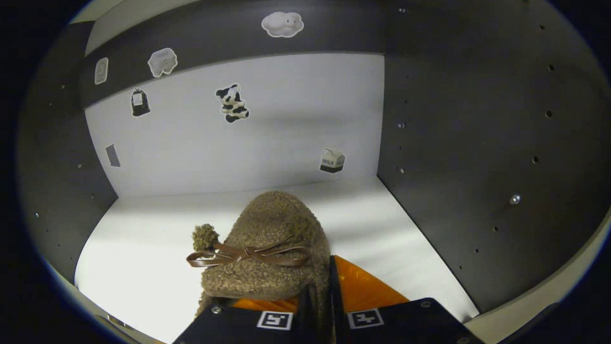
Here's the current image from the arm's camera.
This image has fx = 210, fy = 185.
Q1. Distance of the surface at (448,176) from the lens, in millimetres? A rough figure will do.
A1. ~155 millimetres.

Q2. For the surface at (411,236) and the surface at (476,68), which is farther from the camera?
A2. The surface at (411,236).

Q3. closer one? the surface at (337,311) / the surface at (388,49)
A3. The surface at (337,311).

